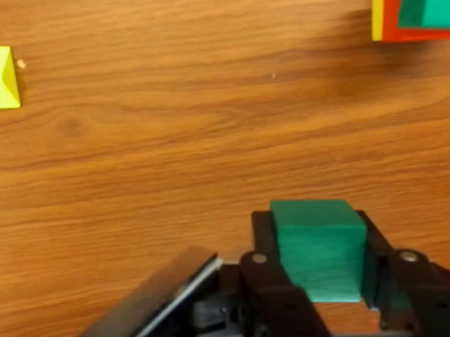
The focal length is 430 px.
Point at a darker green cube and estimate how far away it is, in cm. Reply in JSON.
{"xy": [320, 262], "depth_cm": 15.2}
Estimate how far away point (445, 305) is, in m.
0.098
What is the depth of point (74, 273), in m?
0.338
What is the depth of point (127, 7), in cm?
28.3
